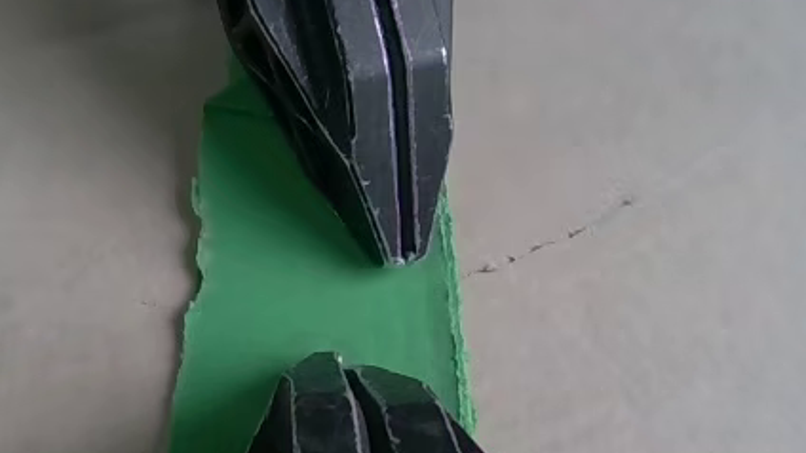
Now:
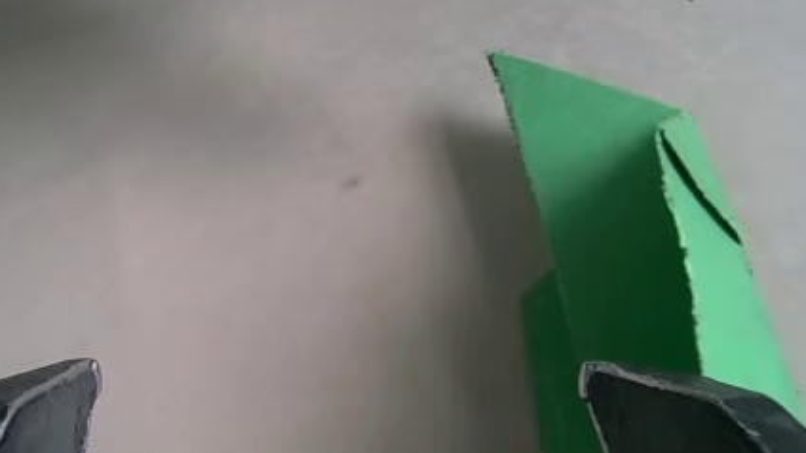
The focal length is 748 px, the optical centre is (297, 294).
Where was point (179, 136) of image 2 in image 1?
out of view
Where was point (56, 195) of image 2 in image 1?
out of view
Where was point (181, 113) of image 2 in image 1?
out of view
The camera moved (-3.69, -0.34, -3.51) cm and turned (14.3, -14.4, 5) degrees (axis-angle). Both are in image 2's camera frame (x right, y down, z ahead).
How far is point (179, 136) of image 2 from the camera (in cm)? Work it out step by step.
Same point in image 1: out of view, so can't triangulate
Estimated depth: about 23.2 cm
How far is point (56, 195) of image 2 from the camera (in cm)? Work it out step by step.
Same point in image 1: out of view, so can't triangulate
Estimated depth: about 22.9 cm
